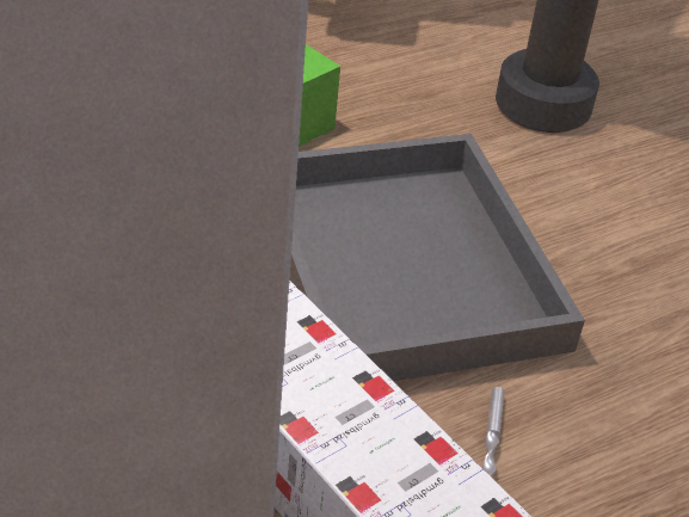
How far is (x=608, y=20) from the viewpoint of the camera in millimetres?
1067

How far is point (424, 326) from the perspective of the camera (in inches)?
29.28

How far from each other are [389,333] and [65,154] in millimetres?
439

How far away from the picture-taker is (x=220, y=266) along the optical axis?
1.213 ft

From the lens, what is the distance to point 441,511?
560mm

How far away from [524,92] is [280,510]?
16.65 inches

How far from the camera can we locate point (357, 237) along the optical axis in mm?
804

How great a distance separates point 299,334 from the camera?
64.1 centimetres

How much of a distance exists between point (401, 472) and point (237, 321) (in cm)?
21.5

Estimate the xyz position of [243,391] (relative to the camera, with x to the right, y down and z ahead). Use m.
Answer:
(-0.036, 0.047, 0.415)

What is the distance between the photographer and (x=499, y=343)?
0.715 meters

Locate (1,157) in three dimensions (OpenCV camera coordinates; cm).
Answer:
(-9.2, -2.7, 31.0)

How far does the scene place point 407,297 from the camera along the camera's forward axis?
762 mm

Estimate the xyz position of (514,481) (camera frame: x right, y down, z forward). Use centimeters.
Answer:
(9.7, 12.7, 66.1)

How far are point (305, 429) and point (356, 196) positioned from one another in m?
0.281

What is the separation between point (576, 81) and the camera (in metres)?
0.918
